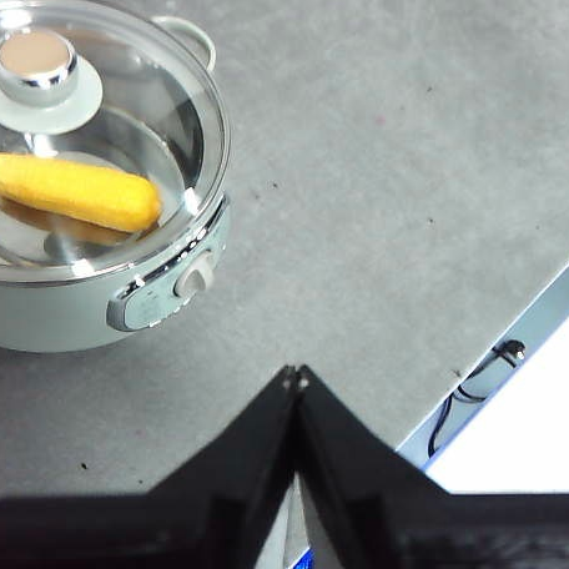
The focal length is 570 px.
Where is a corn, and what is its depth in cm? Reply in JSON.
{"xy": [109, 197], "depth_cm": 39.9}
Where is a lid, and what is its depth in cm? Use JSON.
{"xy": [95, 85], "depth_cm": 35.3}
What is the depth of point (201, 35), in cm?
45.6
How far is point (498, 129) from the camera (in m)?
0.66
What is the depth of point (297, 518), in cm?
42.7
